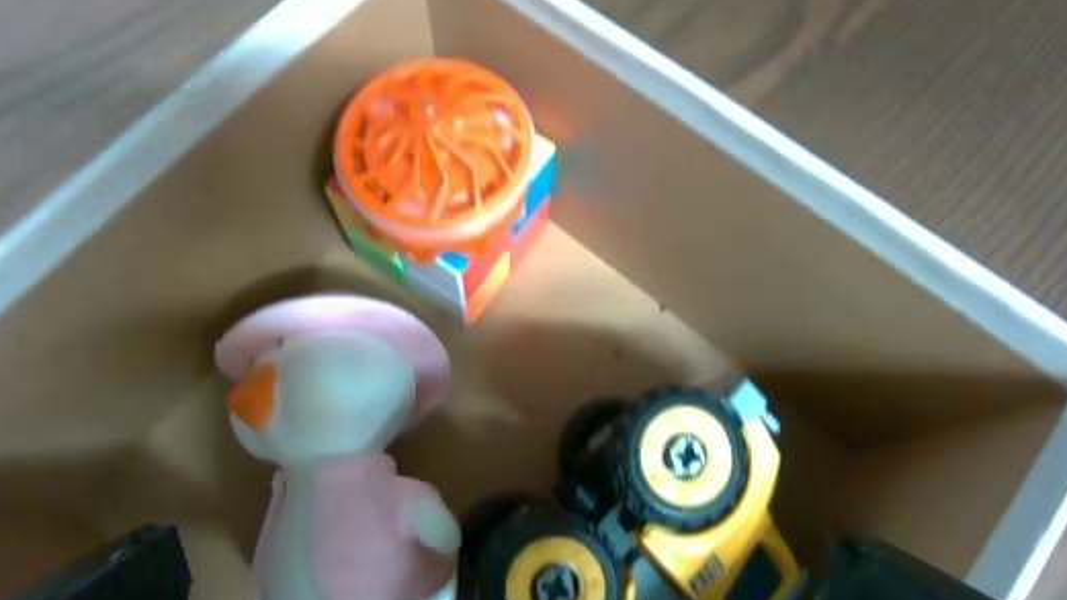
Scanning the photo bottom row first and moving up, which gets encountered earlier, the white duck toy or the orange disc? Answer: the white duck toy
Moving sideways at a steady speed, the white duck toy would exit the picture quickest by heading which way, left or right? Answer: left
